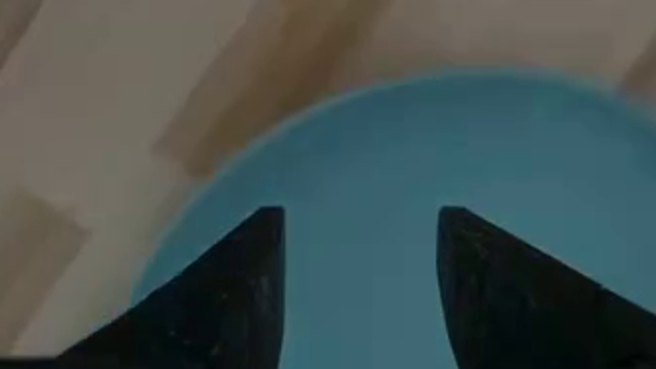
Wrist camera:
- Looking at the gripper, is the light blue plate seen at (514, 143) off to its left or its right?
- Right
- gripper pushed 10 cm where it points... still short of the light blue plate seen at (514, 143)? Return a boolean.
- False
